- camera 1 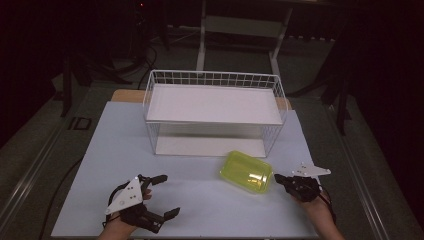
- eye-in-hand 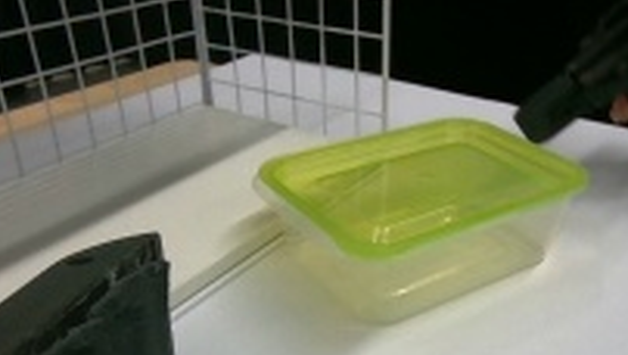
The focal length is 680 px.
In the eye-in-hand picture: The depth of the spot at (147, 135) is nineteen inches.
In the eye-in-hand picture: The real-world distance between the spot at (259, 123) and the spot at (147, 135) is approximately three inches.
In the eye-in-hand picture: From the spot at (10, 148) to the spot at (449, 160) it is twelve inches.
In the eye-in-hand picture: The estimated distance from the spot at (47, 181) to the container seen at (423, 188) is nine inches.
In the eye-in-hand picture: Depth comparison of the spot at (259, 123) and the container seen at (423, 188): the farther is the spot at (259, 123).
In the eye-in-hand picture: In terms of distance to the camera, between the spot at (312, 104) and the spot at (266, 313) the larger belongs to the spot at (312, 104).
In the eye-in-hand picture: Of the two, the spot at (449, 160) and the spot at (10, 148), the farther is the spot at (10, 148).
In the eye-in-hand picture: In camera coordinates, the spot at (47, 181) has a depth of seventeen inches.
